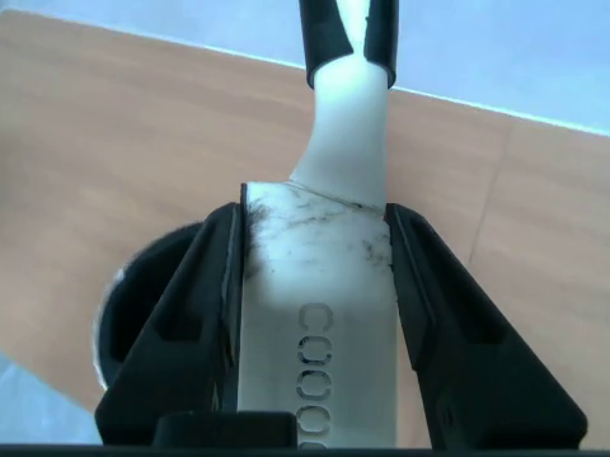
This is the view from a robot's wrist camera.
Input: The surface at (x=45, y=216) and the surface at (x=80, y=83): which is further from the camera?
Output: the surface at (x=80, y=83)
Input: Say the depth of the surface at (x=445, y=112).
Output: 25.6 in
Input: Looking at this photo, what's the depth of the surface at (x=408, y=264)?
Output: 4.2 in
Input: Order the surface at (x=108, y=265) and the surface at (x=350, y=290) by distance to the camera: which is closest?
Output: the surface at (x=350, y=290)
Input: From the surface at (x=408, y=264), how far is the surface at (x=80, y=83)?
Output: 35.0 in
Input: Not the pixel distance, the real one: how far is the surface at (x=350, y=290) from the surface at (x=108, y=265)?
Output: 20.0 in
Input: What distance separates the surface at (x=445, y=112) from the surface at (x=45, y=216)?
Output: 24.9 in
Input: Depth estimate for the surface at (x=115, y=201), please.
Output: 23.9 in
